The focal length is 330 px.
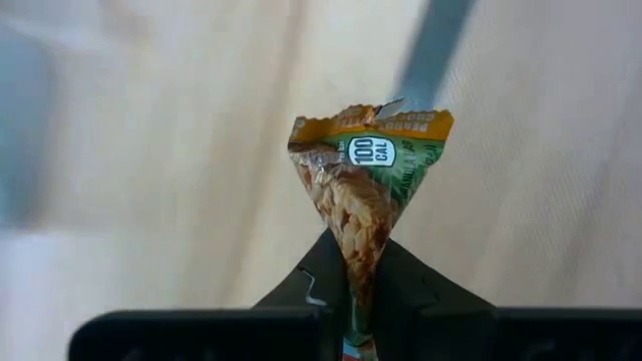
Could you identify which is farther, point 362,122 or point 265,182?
point 265,182

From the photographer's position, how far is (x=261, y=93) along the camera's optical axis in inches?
7.22

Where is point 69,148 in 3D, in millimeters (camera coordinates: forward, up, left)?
(192, 21, 152)

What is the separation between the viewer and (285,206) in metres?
0.19

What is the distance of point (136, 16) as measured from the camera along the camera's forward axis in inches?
7.11

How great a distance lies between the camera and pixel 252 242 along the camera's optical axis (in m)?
0.20

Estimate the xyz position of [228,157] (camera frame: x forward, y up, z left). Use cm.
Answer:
(18.9, 1.5, 5.6)

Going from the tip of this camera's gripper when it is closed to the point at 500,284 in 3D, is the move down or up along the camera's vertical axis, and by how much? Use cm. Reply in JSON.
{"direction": "down", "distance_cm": 4.1}

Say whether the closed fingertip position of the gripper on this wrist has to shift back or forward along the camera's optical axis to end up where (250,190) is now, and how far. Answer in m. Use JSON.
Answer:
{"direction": "forward", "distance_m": 0.082}

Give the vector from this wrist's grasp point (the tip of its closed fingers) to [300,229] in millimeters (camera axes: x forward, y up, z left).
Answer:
(84, -8, 24)

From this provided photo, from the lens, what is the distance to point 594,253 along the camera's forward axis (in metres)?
0.19

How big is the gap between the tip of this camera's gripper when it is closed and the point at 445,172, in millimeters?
100

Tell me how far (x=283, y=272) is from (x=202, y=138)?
0.09 meters

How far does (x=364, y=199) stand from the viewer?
0.08 meters

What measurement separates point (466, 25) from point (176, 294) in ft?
0.76

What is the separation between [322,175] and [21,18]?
8.60 inches

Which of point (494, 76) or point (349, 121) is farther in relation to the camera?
point (494, 76)

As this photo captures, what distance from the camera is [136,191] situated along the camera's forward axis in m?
0.19

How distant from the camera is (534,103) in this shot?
0.18 metres

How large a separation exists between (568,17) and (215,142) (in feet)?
0.67

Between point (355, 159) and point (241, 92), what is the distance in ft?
0.41

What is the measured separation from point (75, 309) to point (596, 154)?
1.076ft

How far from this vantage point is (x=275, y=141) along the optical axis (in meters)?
0.19

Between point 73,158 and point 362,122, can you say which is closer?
point 362,122

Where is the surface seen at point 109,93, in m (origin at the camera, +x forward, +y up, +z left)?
(0.187, 0.052, 0.124)
